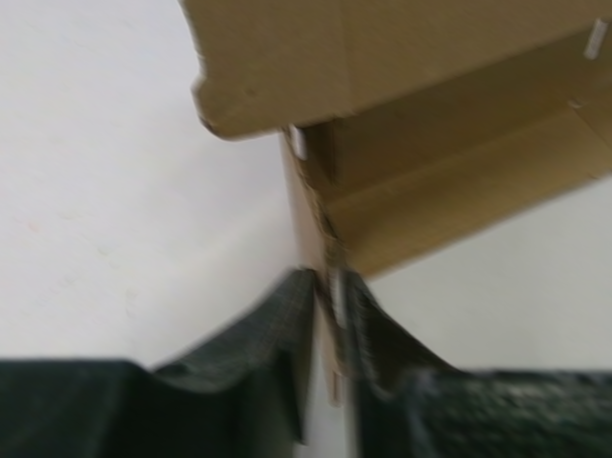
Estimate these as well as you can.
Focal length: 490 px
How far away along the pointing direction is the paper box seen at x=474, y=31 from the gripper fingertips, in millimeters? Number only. 61
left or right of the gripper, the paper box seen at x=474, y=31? right
